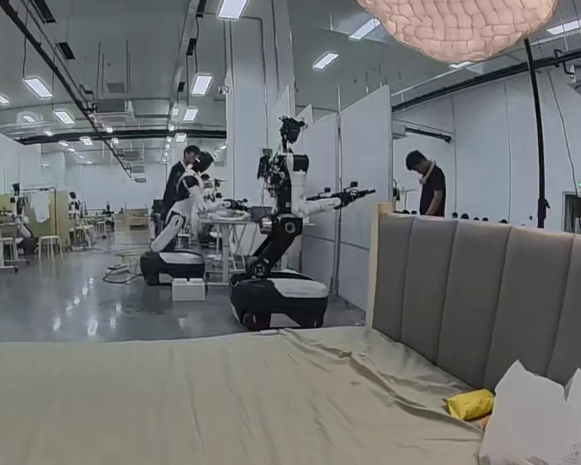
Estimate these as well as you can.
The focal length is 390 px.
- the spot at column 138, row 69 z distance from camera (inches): 272.9
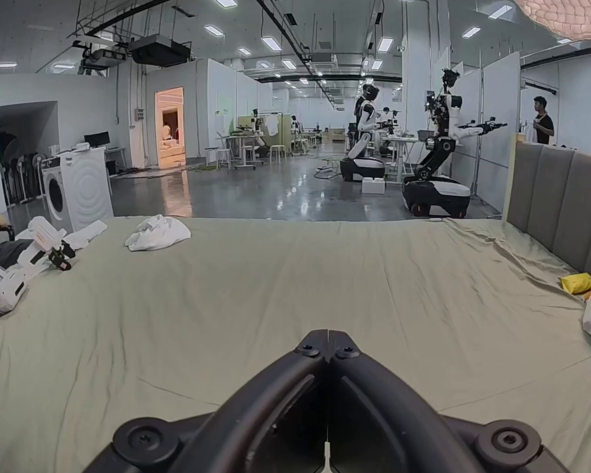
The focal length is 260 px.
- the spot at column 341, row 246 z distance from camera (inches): 30.8
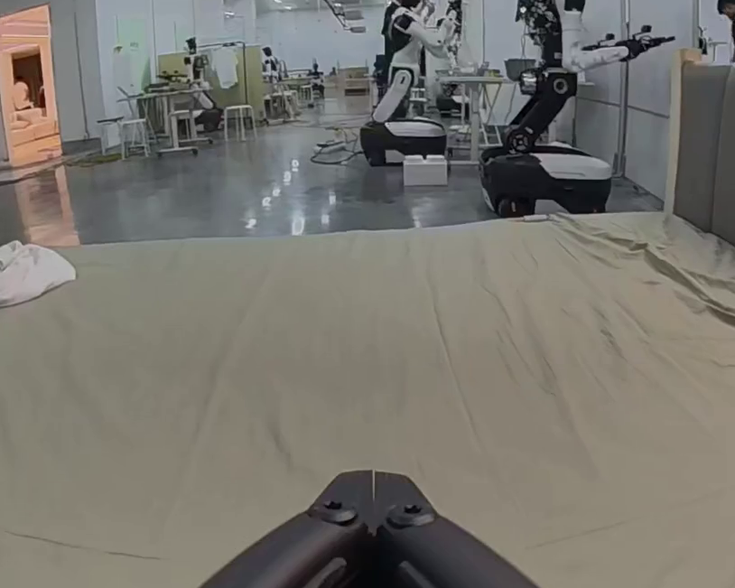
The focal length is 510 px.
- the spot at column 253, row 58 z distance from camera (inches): 240.8
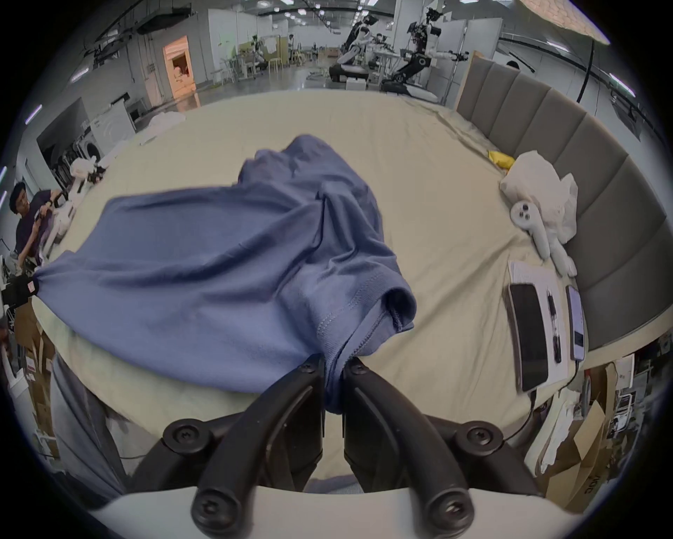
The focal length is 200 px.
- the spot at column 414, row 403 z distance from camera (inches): 6.0
